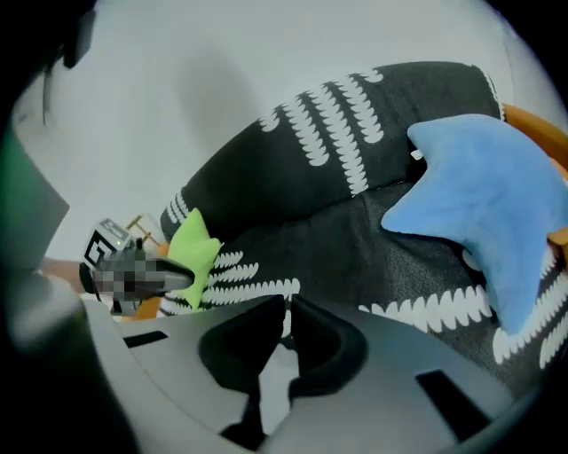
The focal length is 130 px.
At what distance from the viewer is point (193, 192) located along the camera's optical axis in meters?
0.43

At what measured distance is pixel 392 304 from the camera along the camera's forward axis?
135 mm

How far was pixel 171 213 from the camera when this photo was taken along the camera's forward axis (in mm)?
529

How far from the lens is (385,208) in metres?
0.24

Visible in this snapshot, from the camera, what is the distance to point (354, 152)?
0.865 feet

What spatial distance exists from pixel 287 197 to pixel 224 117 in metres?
0.31

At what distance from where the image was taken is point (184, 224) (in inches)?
16.45

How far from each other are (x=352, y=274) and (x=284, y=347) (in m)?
0.16

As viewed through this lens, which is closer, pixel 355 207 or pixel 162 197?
pixel 355 207

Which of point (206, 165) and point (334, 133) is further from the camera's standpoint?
point (206, 165)

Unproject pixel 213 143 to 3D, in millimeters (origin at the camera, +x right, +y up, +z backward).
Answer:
(-236, 274, -363)

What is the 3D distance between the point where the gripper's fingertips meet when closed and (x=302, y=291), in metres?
0.15

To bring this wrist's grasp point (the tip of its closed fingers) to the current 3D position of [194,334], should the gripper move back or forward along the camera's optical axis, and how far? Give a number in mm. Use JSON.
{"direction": "back", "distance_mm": 64}

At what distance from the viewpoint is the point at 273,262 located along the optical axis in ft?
1.06

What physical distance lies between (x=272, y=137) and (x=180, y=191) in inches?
17.49

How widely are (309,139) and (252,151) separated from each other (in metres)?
0.15

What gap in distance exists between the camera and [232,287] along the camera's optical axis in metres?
0.32

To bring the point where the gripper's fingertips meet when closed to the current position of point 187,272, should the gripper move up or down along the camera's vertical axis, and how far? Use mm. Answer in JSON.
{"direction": "down", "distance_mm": 34}

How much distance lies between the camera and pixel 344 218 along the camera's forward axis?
28.6 cm

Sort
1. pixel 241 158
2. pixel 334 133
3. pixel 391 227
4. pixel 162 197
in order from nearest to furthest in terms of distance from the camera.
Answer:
1. pixel 391 227
2. pixel 334 133
3. pixel 241 158
4. pixel 162 197

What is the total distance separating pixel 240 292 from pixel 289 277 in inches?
5.22

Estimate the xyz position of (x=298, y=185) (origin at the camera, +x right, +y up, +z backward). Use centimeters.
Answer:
(3.3, 10.9, -34.1)

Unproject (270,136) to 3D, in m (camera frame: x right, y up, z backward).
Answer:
(-0.039, 0.225, -0.292)

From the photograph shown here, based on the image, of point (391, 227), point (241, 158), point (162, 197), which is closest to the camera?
point (391, 227)

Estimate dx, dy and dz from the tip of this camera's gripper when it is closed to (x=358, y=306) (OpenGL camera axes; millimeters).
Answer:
(112, -61, -56)

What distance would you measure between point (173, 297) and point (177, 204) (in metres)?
0.39
